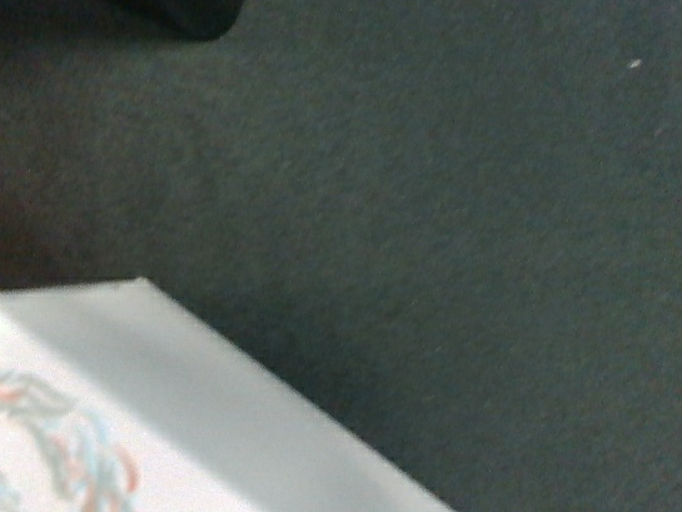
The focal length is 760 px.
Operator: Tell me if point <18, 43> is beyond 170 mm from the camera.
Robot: Yep.
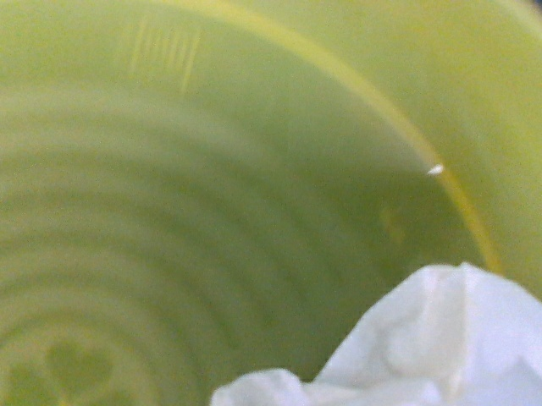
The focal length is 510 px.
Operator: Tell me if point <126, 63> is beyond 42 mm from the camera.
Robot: Yep.
